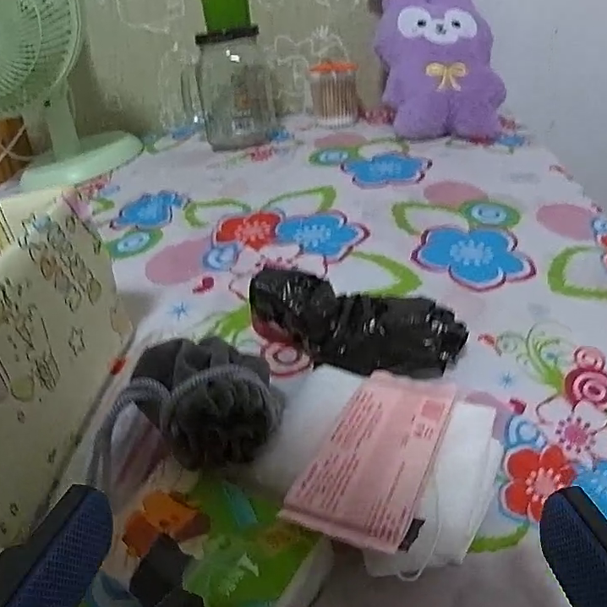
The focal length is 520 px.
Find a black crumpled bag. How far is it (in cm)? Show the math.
Pixel: (355, 320)
Opposite edges: (249, 305), (460, 352)
Size in pixels = sqrt((460 - 249)^2 + (352 - 305)^2) = 216 px
True size: about 10.4 cm
Depth = focal length * true size / size in pixels = 520 * 10.4 / 216 = 25.0 cm
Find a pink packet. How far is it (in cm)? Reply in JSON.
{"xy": [380, 457], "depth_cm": 17.4}
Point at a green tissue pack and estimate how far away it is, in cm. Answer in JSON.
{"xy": [262, 576], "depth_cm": 15.2}
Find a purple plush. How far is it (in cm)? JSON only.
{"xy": [444, 58], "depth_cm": 49.7}
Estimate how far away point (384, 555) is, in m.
0.156
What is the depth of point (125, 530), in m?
0.166
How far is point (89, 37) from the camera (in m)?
0.598
